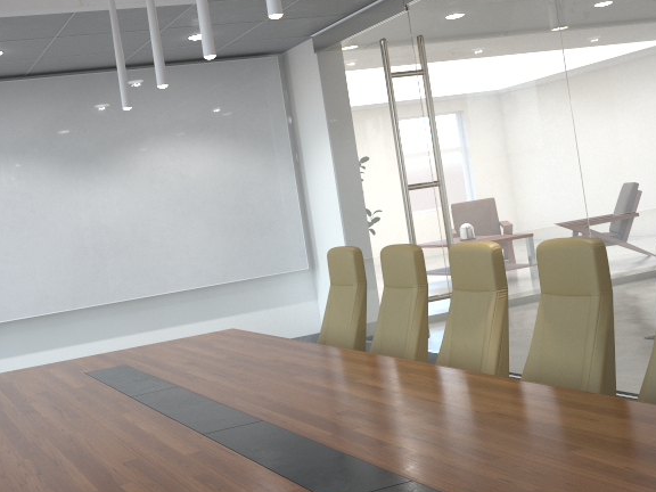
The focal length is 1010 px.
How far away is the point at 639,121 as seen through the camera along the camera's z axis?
6.69 m

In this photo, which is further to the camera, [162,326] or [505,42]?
[162,326]

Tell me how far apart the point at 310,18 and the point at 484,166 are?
2.58 m

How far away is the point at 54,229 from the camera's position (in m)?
10.4

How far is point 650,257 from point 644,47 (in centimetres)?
137

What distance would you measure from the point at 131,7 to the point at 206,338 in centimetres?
279

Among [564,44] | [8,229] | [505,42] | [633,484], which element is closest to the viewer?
[633,484]

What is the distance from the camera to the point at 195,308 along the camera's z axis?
11.3m

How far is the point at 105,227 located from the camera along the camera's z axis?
34.9 feet

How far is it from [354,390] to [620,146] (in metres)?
3.28

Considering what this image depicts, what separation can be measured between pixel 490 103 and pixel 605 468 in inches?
218

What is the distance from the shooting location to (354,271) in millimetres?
6766

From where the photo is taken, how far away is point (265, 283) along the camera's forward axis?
458 inches

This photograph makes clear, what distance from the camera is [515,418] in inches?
142

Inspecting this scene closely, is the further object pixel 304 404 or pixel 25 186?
pixel 25 186

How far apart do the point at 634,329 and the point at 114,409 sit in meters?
3.82

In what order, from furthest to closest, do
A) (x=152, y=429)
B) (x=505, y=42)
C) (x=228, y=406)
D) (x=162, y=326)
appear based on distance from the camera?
1. (x=162, y=326)
2. (x=505, y=42)
3. (x=228, y=406)
4. (x=152, y=429)

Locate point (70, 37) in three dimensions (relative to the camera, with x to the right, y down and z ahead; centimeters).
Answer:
(-229, -186, 878)

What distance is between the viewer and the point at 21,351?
412 inches

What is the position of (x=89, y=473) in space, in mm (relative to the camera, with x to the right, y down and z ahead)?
(-861, 819, 3619)

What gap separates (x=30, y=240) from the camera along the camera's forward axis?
10.3m

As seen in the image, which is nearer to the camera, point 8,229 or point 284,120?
point 8,229

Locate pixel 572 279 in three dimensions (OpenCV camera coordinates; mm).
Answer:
(1107, 151, 4701)
